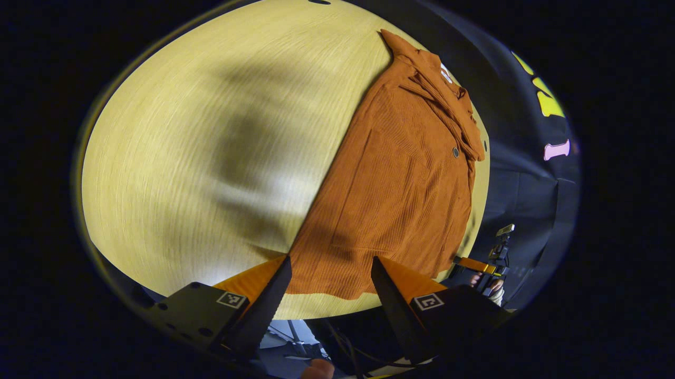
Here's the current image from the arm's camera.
depth reading for the point at (400, 281):
0.09 meters
viewer distance to the point at (420, 299):
0.06 meters
the point at (376, 273) vs the point at (252, 294) farther:
The point at (376, 273)
